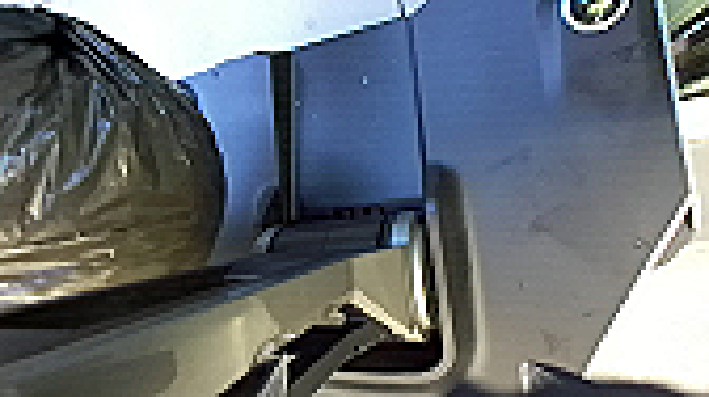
What's the z-distance of the point at 419,263 from the camera (inches)? Just the number.
14.5
Which is nearer in depth, the point at 179,120 or the point at 251,209?
point at 179,120
I want to know how far the point at 175,158 is from the camera. [inches] Just the number.
10.9
Say how much deeper the point at 352,90 sits than the point at 208,373. [inches] Just the number.
13.8
